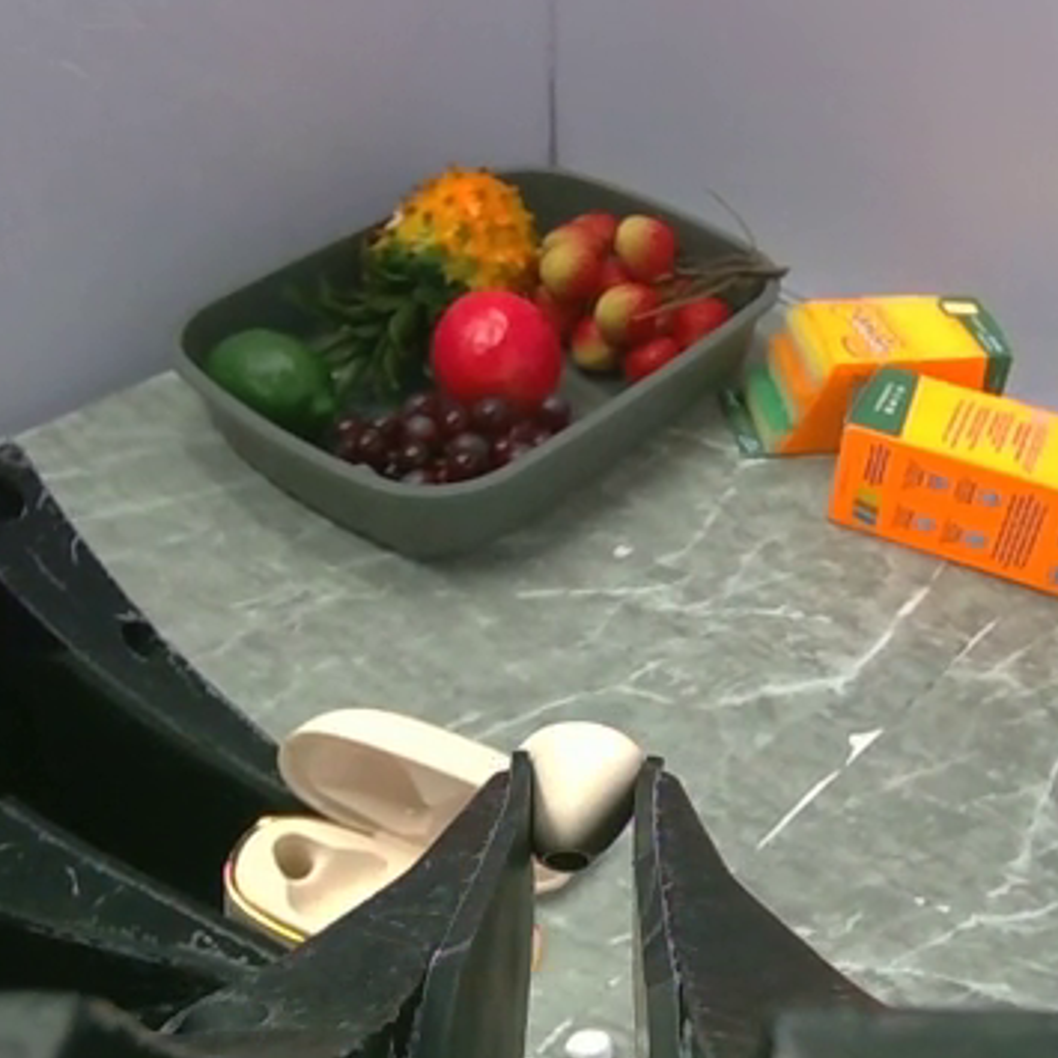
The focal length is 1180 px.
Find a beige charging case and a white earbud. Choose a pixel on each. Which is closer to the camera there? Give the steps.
Beige charging case: pixel (385, 779), depth ≈ 20.0 cm
White earbud: pixel (591, 1050), depth ≈ 44.9 cm
Compare the depths: 20.0 < 44.9
Closer to the camera: beige charging case
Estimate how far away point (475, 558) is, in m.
0.651
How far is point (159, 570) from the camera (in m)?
0.631
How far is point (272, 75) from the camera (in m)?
0.746
